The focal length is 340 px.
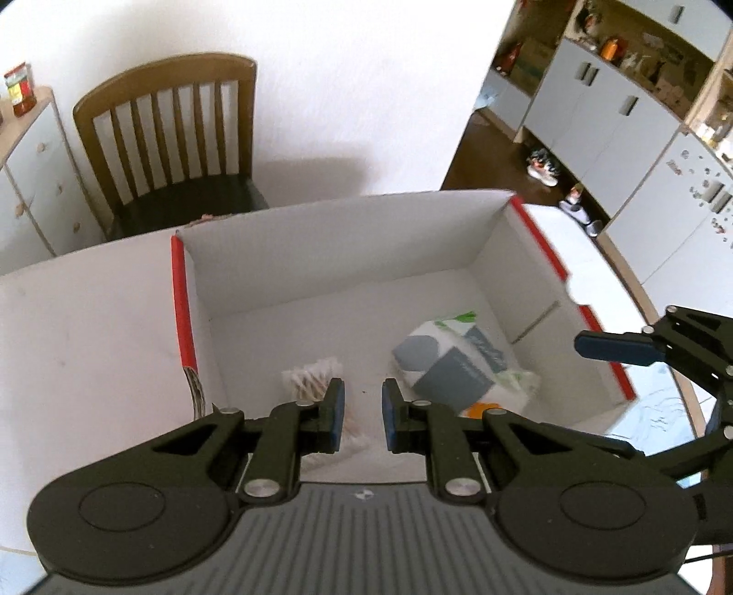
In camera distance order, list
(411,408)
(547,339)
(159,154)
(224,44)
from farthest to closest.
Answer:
1. (159,154)
2. (224,44)
3. (547,339)
4. (411,408)

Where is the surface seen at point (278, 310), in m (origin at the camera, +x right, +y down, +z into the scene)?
(-0.075, 0.005, 0.301)

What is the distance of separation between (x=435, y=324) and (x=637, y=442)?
31.1cm

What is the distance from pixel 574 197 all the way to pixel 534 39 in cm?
124.0

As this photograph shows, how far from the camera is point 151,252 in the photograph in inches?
12.12

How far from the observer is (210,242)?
209 millimetres

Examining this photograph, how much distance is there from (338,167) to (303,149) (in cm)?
15.4

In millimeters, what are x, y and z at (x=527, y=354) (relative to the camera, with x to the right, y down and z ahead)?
(160, 48, 305)

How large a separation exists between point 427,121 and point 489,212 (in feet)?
3.026

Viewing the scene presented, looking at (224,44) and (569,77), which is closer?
(224,44)

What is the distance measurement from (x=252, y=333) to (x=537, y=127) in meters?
2.534

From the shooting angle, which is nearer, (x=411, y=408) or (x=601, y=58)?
(x=411, y=408)

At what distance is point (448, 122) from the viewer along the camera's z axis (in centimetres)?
106.0

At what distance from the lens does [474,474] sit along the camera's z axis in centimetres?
6.2

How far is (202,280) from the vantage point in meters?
0.235

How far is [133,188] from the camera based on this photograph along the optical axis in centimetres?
74.3

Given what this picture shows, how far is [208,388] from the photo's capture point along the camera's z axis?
18.3 centimetres

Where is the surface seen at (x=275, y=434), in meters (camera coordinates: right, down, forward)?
(-0.022, 0.033, 0.081)

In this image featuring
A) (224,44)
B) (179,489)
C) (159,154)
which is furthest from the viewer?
(159,154)

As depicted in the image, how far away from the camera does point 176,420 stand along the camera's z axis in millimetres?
233

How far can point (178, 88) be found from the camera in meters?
0.632

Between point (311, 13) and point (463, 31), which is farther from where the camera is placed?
point (463, 31)

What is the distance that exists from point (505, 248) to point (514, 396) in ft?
0.465
